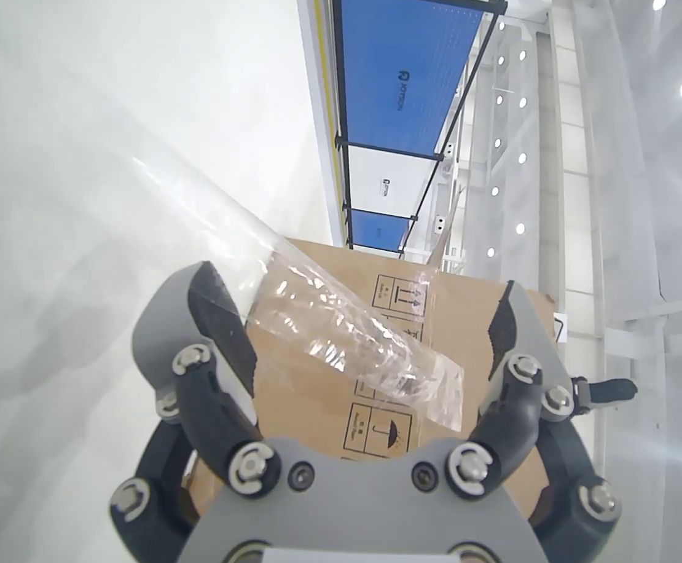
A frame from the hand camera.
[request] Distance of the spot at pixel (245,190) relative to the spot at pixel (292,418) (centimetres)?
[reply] 17.6 centimetres
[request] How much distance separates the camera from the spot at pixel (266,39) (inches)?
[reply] 7.5 inches
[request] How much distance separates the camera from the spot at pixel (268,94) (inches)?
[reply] 8.5 inches
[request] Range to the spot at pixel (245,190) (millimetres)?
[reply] 217 millimetres
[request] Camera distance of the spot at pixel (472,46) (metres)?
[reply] 1.842 metres
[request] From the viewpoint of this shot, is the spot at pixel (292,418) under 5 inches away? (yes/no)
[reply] no
